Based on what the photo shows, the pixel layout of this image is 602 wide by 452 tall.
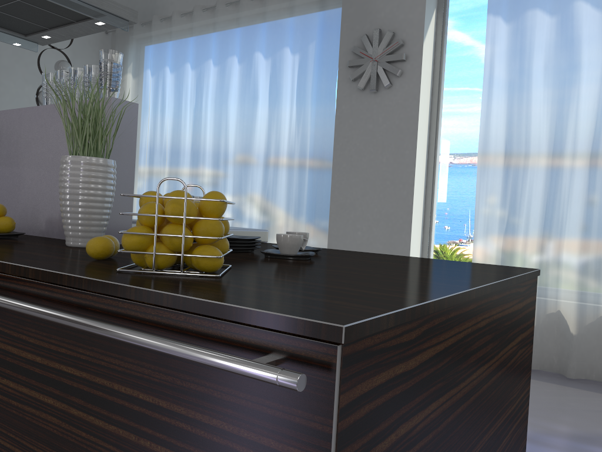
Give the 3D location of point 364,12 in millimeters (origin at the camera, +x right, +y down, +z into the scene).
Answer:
(529, -1771, 4320)

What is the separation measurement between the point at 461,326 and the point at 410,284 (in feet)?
0.40

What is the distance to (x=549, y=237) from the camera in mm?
3588

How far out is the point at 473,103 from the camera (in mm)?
4091

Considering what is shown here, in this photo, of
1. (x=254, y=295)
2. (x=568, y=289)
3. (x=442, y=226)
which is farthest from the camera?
(x=442, y=226)

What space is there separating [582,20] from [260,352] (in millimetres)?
3805

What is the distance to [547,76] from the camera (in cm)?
359

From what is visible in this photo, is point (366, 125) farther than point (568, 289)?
Yes

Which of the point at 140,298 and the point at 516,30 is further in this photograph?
the point at 516,30

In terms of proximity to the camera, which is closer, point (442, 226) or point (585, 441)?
point (585, 441)

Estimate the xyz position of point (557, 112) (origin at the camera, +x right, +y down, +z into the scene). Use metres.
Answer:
(1.75, -0.78, 3.56)

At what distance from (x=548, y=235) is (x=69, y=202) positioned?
320 centimetres

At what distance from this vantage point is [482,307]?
3.61 ft

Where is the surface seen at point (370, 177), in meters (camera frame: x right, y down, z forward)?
(0.57, -0.40, 4.26)

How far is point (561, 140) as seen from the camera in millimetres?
3569

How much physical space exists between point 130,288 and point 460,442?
0.70m

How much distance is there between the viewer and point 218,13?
5.28m

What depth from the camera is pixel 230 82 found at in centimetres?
527

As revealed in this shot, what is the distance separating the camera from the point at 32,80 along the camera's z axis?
5.64 m

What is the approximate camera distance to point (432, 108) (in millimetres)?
4240

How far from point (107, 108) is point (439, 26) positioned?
339 cm

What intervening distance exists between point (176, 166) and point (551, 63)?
3.72m

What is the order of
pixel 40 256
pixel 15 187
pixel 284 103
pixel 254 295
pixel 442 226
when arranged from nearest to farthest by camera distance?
1. pixel 254 295
2. pixel 40 256
3. pixel 15 187
4. pixel 442 226
5. pixel 284 103
